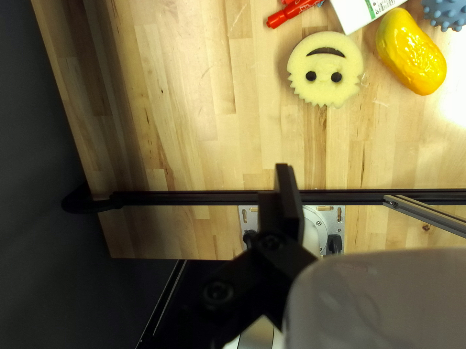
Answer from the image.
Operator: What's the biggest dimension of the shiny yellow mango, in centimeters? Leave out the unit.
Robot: 11.3
